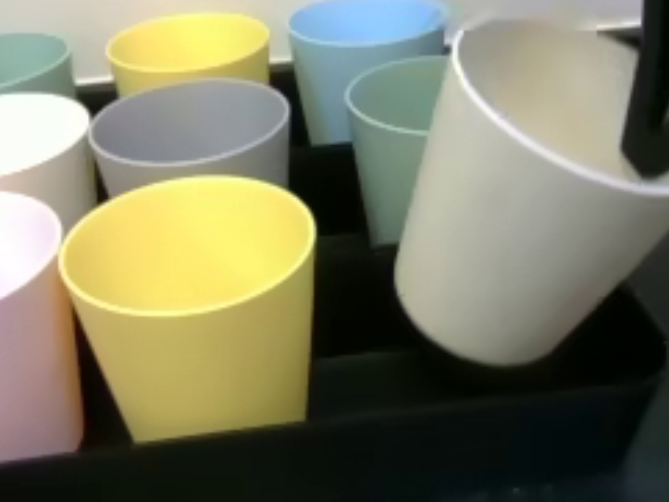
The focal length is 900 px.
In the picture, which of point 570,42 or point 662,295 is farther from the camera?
point 662,295

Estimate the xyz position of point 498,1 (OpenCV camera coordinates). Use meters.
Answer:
(0.088, -0.135, 0.490)

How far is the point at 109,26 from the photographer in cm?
47.1

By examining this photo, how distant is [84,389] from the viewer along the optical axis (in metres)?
0.309

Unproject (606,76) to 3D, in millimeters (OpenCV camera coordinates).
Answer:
(82, -53, 276)

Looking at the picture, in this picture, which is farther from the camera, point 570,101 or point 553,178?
point 570,101

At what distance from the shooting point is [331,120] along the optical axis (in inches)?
17.16

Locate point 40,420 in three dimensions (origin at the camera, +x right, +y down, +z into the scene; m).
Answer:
(-0.090, 0.052, 0.272)

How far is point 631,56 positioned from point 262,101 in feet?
0.505

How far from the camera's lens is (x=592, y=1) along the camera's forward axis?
49.8 centimetres

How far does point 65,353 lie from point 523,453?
0.146 metres

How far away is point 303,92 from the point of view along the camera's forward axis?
44.9cm

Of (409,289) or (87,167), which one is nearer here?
(409,289)

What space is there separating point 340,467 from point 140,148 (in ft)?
0.540

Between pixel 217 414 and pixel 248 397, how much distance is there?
10 millimetres

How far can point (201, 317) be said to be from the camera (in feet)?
0.790

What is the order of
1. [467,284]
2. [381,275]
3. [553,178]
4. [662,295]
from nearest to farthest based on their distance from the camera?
[553,178] → [467,284] → [381,275] → [662,295]

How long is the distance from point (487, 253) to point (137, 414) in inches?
4.52

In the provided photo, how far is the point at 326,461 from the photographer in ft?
0.889

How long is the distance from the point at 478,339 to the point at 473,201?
50 millimetres

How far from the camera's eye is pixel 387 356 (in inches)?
13.83

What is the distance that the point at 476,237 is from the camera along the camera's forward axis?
253 mm

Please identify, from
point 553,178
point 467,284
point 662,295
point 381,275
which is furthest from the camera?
point 662,295
